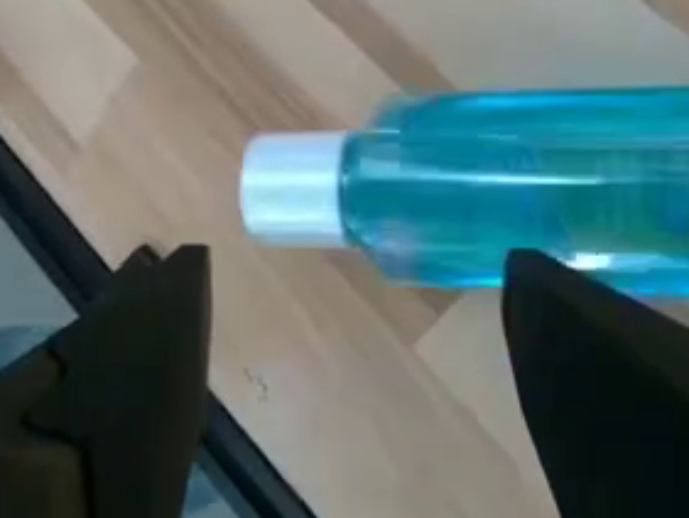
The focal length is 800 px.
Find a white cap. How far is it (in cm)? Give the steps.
Pixel: (290, 202)
Endpoints: (294, 133), (294, 244)
Span in pixels = 244 − 133 = 111 px
Actual span ≈ 2.2 cm
Depth = focal length × actual span / span in pixels = 800 × 2.2 / 111 = 15.9 cm
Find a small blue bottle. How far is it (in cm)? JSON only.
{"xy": [611, 177], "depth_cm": 13.1}
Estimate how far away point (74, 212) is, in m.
0.232
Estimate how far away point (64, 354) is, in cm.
7.3
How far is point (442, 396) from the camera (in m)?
0.177
